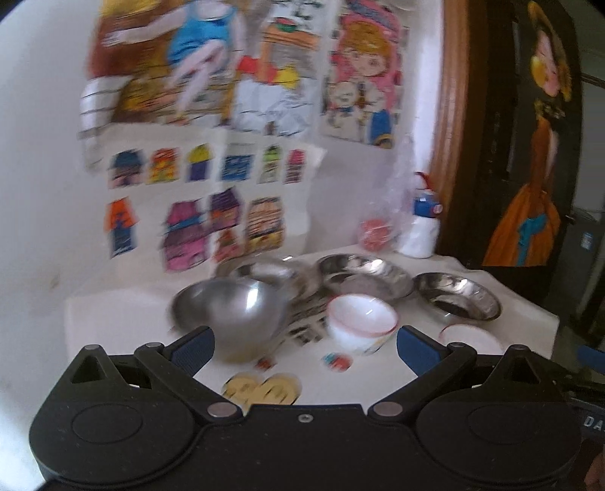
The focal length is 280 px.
I need to know: is pixel column 92, row 106 nearer the camera than pixel column 475, row 208 is? (Y/N) Y
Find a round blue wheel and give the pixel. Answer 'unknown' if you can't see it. unknown
what is distance of the deep steel bowl at column 231, row 314 to the camera
Answer 'unknown' if you can't see it. 11.8 in
